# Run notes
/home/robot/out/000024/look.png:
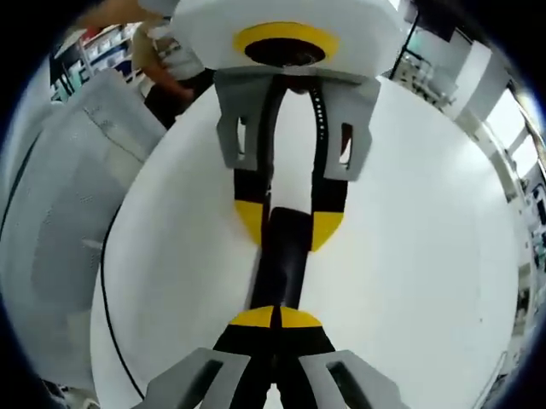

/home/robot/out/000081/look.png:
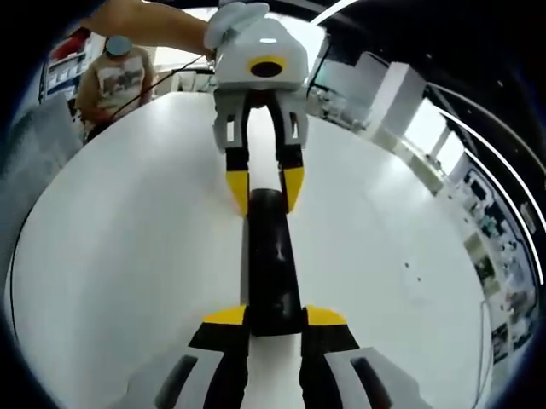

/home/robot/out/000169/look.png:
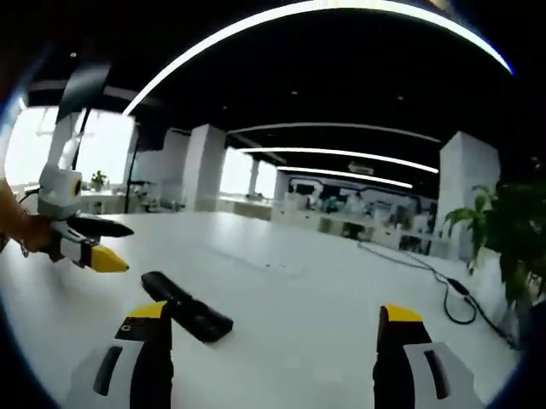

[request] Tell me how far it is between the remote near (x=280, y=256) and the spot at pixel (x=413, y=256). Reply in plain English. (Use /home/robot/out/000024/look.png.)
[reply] The real-world distance between the remote near (x=280, y=256) and the spot at pixel (x=413, y=256) is approximately 0.158 m.
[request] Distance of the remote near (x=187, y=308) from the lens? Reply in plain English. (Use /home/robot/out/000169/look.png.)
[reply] Looking through the camera, the remote near (x=187, y=308) is about 0.167 m away.
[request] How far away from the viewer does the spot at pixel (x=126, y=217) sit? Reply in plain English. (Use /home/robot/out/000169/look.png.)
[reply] From the lens, the spot at pixel (x=126, y=217) is about 0.546 m away.
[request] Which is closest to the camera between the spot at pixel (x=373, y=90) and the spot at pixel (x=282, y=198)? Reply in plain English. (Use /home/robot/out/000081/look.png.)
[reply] In the comparison between the spot at pixel (x=373, y=90) and the spot at pixel (x=282, y=198), the closer to the camera is the spot at pixel (x=282, y=198).
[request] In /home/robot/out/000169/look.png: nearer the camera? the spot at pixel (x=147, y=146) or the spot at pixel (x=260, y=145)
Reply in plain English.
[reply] Of the spot at pixel (x=147, y=146) and the spot at pixel (x=260, y=145), the shallower in depth is the spot at pixel (x=147, y=146).
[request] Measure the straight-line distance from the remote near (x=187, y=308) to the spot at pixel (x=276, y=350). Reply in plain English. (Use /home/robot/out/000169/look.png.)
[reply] In the real scene, the remote near (x=187, y=308) and the spot at pixel (x=276, y=350) are separated by 0.107 m, point to point.
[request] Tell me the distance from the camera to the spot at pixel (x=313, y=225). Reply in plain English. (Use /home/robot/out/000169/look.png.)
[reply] The distance from the camera to the spot at pixel (x=313, y=225) comes out to 2.583 m.
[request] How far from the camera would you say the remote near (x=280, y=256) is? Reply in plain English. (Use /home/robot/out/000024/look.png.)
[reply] The camera depth at the remote near (x=280, y=256) is 0.143 m.
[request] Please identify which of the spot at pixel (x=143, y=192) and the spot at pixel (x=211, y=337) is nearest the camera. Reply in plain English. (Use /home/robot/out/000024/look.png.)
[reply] Comparing the spot at pixel (x=143, y=192) and the spot at pixel (x=211, y=337), the smaller distance from the camera belongs to the spot at pixel (x=211, y=337).
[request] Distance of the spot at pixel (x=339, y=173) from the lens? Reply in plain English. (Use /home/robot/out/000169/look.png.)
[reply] Looking through the camera, the spot at pixel (x=339, y=173) is about 4.198 m away.
